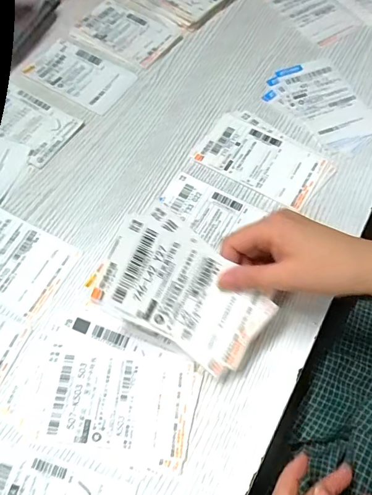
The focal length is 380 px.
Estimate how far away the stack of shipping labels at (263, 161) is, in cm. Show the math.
Edges: (211, 130), (322, 186)
Physical size ≈ 13.6 cm
Size in the image = sqrt((322 - 211)^2 + (186 - 130)^2) = 124 px
Depth = focal length * physical size / size in the image = 380 * 13.6 / 124 = 41.7 cm
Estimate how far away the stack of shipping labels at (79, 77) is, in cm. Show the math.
Edges: (41, 54), (121, 96)
Physical size ≈ 11.3 cm
Size in the image = sqrt((121 - 41)^2 + (96 - 54)^2) = 90 px
Depth = focal length * physical size / size in the image = 380 * 11.3 / 90 = 47.7 cm
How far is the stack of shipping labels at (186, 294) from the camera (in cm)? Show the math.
Edges: (113, 243), (254, 340)
Physical size ≈ 13.6 cm
Size in the image = sqrt((254 - 113)^2 + (340 - 243)^2) = 171 px
Depth = focal length * physical size / size in the image = 380 * 13.6 / 171 = 30.2 cm
